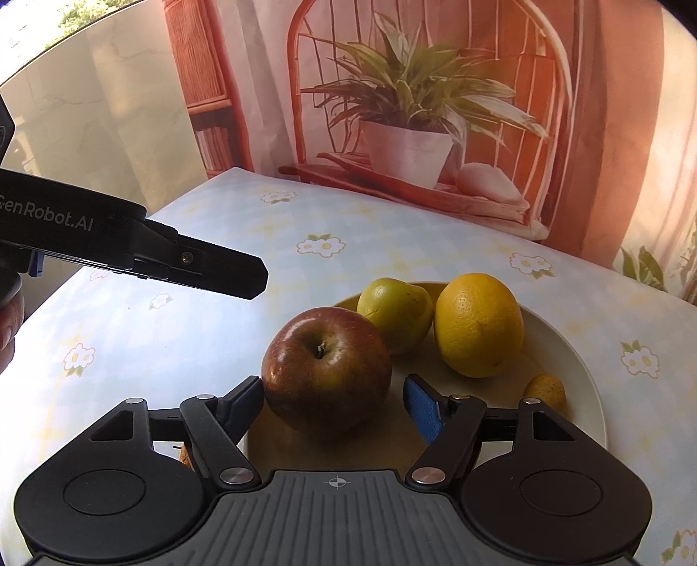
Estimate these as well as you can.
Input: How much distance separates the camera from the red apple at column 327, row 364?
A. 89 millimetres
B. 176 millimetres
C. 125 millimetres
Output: C
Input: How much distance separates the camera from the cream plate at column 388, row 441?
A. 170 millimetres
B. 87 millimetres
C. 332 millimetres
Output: A
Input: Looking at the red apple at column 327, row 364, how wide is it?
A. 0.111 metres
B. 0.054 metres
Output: B
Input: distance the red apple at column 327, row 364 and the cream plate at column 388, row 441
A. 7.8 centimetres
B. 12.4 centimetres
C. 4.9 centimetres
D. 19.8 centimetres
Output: A
